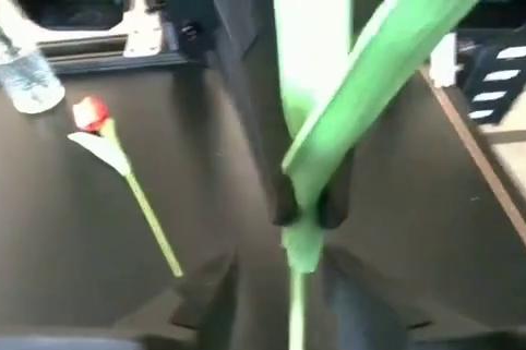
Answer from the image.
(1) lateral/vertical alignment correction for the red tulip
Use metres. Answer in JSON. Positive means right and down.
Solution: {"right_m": -0.220, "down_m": -0.008}
